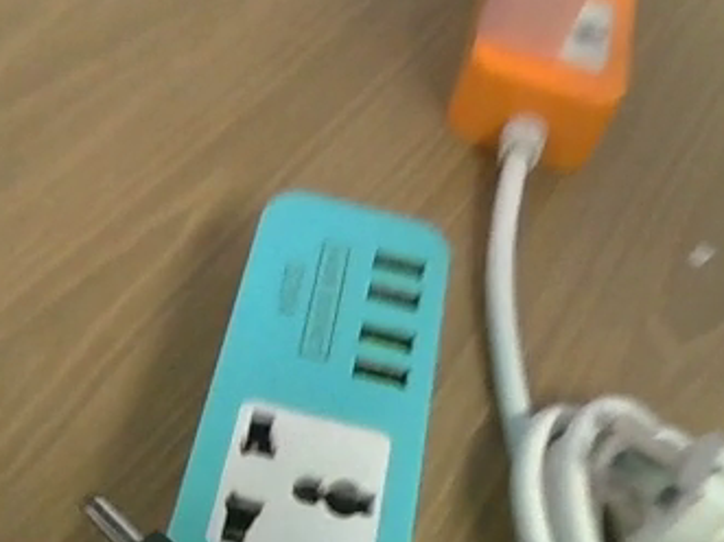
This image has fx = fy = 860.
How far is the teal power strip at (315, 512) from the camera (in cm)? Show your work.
Actual size ~ 4.8 cm
Endpoints: (180, 494), (412, 525)
Size in pixels = sqrt((412 - 180)**2 + (525 - 494)**2) = 234 px
Depth = focal length * actual size / size in pixels = 860 * 4.8 / 234 = 17.6 cm
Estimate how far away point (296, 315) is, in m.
0.20
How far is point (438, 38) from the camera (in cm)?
30.8
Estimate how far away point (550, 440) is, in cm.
21.6
